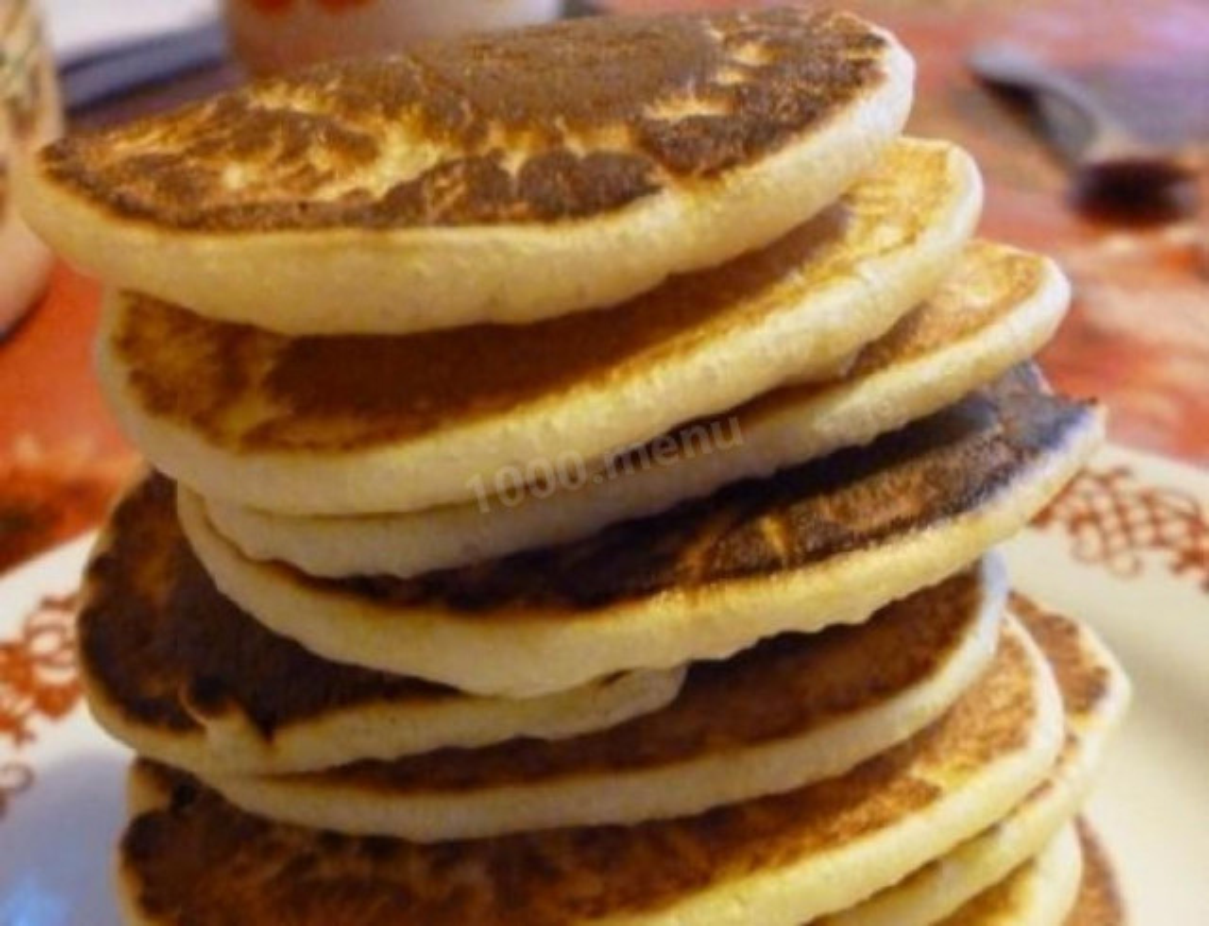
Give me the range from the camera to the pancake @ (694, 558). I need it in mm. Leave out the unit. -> 287
